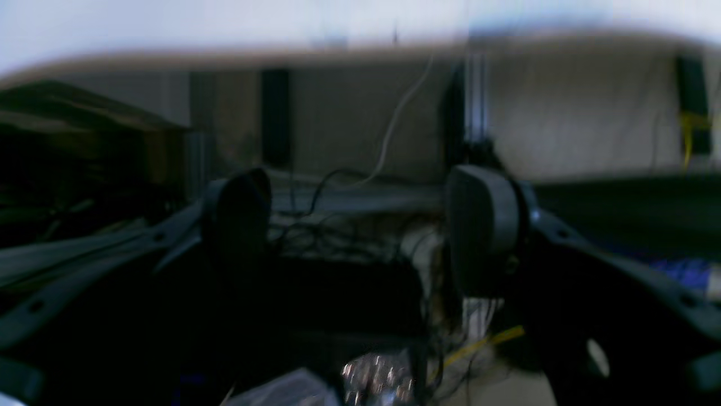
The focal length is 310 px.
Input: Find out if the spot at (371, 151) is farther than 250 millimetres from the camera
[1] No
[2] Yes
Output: [2]
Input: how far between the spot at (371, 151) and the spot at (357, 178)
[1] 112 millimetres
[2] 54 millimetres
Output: [2]
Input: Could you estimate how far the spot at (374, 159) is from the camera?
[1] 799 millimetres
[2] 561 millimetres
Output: [2]
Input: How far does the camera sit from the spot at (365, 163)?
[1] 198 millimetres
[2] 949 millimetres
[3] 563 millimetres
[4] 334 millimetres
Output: [3]
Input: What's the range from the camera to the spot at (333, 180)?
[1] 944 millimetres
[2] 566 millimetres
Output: [2]
